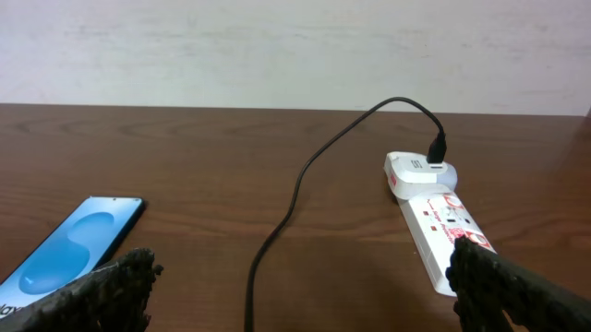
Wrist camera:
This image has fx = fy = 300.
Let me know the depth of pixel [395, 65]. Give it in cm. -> 55.3 cm
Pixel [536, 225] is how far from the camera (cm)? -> 33.3 cm
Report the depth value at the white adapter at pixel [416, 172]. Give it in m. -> 0.326 m
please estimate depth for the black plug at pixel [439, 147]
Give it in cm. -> 32.8 cm
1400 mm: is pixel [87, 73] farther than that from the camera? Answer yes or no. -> no
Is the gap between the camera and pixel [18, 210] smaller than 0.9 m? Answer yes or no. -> yes
